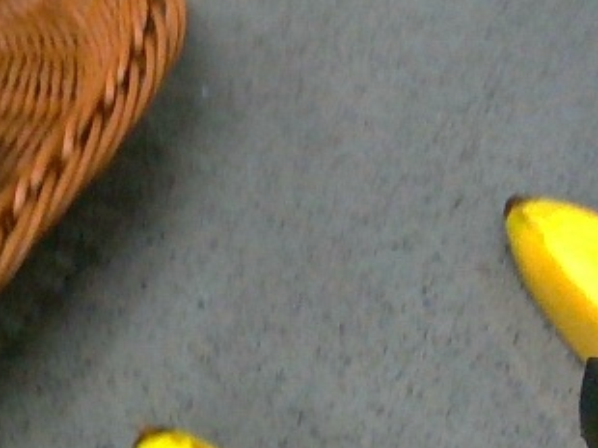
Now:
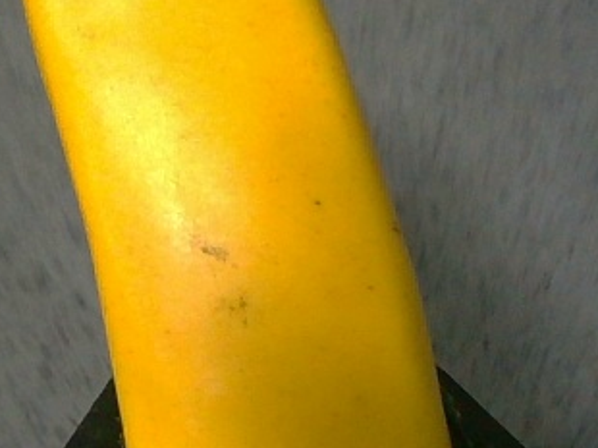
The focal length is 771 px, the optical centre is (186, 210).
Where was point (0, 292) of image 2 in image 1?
[380, 251]
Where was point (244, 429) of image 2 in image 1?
out of view
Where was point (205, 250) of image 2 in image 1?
out of view
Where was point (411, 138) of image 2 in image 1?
out of view
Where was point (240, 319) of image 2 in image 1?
out of view
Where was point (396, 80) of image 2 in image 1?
out of view
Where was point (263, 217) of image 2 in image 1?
out of view
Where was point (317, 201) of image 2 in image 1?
out of view
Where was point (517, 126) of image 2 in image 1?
out of view
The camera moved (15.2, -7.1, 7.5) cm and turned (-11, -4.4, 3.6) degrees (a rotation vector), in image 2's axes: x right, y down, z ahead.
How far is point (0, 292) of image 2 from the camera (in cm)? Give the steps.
Same point in image 1: (380, 251)
Lens distortion: small
Without the rotation = (380, 251) rotated by (11, 4.4, -3.6) degrees = (444, 87)
Disparity in x = 444 - 0 = 444 px
Pixels from centre = 444 - 186 = 258 px
Depth = (focal length × move right - pixels from centre × move ahead) / disparity = (771 × 15.2 - 258 × 7.5) / 444 = (11719.2 - 1935) / 444 = 9784.2 / 444 = 22.0 cm
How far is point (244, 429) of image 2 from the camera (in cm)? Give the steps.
Same point in image 1: out of view, so can't triangulate
Estimated depth ≈ 6.7 cm
